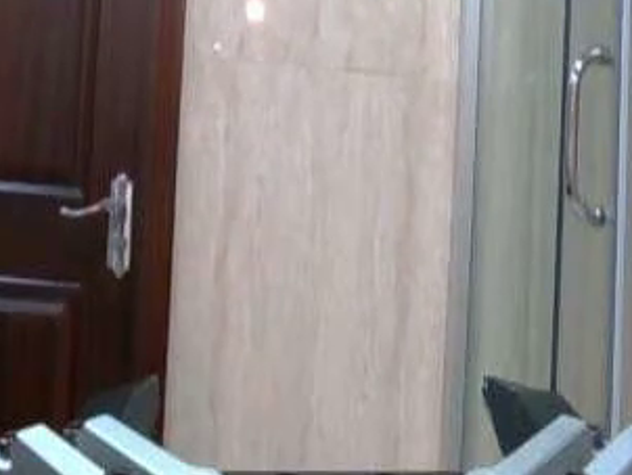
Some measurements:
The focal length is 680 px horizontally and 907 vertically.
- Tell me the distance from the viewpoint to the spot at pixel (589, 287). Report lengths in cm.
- 86.9 cm
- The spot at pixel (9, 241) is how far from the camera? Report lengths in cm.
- 132.0 cm
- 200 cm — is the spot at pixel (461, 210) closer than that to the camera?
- yes
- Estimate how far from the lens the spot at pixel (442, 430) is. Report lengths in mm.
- 1276 mm
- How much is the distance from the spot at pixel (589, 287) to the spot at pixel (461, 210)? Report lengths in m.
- 0.411 m
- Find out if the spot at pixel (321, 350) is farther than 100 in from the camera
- no
